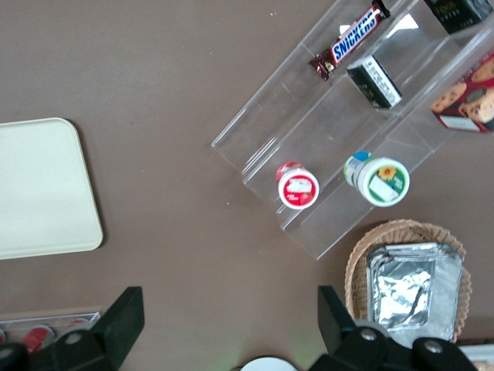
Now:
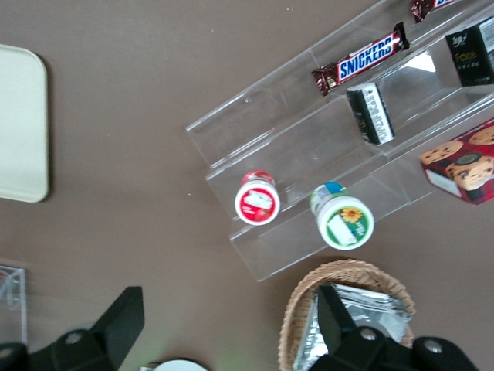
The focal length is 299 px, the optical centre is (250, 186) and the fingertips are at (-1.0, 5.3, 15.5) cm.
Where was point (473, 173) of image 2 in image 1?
[484, 106]
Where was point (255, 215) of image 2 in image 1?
[299, 200]
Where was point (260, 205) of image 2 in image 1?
[302, 189]
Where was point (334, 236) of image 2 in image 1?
[377, 195]
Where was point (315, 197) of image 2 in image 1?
[348, 169]
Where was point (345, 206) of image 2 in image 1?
[379, 166]
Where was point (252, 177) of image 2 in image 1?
[285, 169]
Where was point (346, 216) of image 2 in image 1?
[383, 175]
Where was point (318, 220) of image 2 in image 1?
[359, 186]
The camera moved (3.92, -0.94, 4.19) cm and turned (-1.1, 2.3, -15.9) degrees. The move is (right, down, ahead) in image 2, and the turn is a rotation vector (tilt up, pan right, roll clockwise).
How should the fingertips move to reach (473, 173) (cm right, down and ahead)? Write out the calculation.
Match in image 1: (484, 106)
Lens distortion: small
Without the rotation = (484, 106) rotated by (1.1, -2.3, 15.9) degrees = (479, 166)
Parallax in y = 166 - 173 = -7 px, too small to triangulate
Depth: about 28.3 cm
Right of the camera: about 21.4 cm
Down from the camera: about -1.2 cm
Offset = (right, down, depth) - fingertips = (21.4, -1.2, 28.3) - (-1.0, 5.3, 15.5) = (22.4, -6.5, 12.8) cm
Would the fingertips close on that exact spot? no
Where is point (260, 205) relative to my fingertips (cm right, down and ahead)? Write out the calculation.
Match in image 1: (302, 189)
Lens distortion: small
Without the rotation = (302, 189) rotated by (1.1, -2.3, 15.9) degrees = (288, 196)
Parallax in x = 288 - 260 = 28 px
Pixels from centre = 288 - 250 = 38 px
Depth = (focal length * move right - pixels from centre * move ahead) / parallax = (299 * 3.92 - 38 * 4.19) / 28 = (1172.08 - 159.22) / 28 = 1012.86 / 28 = 36.2 cm
Right of the camera = (x - centre x) * depth / focal length = (260 - 250) * 36.2 / 299 = 1.2 cm
Down from the camera = (y - centre y) * depth / focal length = (205 - 186) * 36.2 / 299 = 2.3 cm
Offset = (right, down, depth) - fingertips = (1.2, 2.3, 36.2) - (-1.0, 5.3, 15.5) = (2.2, -3.0, 20.7) cm
Would the fingertips close on that exact spot? no
